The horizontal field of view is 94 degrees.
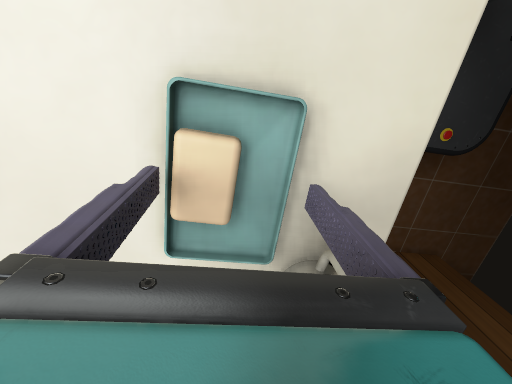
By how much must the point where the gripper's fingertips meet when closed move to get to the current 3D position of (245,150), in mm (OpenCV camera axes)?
(7, -38, 26)

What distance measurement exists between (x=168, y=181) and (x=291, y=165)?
118mm

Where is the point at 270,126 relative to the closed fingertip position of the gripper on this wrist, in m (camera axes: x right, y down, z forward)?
(0.031, -0.059, 0.019)

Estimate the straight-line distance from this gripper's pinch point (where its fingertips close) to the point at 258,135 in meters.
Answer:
0.059

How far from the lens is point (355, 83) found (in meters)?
0.221

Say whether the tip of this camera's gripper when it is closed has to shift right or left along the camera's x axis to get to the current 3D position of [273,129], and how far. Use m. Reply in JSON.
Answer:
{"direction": "right", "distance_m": 0.034}

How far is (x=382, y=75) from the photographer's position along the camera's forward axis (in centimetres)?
22.0

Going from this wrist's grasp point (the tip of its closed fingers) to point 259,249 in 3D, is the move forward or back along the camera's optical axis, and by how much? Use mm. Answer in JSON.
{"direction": "forward", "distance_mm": 73}

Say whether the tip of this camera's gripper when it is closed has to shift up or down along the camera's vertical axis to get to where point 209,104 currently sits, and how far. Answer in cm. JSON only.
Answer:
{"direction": "up", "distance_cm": 7.6}

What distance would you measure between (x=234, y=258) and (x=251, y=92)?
0.175 metres

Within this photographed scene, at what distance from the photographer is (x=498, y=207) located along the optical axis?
1.376 metres

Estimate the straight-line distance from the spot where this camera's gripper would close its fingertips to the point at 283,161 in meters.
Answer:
0.063

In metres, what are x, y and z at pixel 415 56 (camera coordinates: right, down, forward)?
(0.146, -0.124, 0.217)

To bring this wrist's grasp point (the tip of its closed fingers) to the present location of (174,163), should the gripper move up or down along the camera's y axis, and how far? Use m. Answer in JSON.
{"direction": "up", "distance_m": 0.022}

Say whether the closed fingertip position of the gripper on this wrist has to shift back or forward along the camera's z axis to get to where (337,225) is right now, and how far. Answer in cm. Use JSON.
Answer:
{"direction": "back", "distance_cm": 5.4}

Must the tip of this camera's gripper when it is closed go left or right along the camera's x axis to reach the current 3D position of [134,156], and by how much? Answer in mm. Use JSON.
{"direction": "left", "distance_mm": 100}

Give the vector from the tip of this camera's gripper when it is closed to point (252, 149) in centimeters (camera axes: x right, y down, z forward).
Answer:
(1.4, -3.9, 2.6)

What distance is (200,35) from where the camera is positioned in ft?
0.644

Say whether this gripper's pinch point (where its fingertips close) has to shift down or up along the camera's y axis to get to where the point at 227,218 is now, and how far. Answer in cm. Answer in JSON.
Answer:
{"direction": "down", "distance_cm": 3.0}

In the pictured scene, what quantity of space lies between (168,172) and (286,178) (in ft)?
0.376
